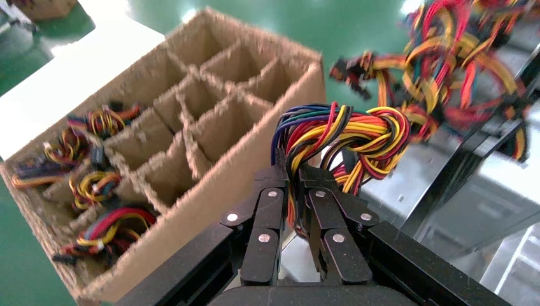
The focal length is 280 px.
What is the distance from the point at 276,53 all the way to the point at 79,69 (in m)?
0.83

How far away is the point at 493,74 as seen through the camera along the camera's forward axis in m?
0.28

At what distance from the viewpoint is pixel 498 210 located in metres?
0.28

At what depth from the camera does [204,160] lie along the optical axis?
418 mm

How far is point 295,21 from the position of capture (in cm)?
92.0

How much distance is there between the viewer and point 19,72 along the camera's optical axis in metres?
2.22

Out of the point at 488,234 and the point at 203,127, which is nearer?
the point at 488,234

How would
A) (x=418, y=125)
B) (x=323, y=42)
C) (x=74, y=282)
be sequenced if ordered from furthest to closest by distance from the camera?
(x=323, y=42)
(x=74, y=282)
(x=418, y=125)

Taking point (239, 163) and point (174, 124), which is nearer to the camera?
point (239, 163)

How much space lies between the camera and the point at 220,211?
379 millimetres

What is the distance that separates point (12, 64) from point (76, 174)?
2807 millimetres

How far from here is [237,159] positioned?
34.8cm

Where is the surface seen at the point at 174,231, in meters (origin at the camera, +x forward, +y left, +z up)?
(0.325, 0.114, -0.089)

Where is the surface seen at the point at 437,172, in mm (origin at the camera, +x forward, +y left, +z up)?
(269, -161, -16)

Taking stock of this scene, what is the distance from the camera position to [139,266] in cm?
30.6

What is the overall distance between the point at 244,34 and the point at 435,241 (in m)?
0.43

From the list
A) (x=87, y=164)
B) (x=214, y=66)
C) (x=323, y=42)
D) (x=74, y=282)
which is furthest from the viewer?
(x=323, y=42)

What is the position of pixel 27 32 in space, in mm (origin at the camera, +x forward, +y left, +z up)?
(2503, 2221, 1124)

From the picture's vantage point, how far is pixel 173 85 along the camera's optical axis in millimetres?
522

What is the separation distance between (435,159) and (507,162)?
2.54 inches

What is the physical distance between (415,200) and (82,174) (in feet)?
1.36

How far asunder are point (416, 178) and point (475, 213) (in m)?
0.10

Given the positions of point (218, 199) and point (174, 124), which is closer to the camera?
point (218, 199)
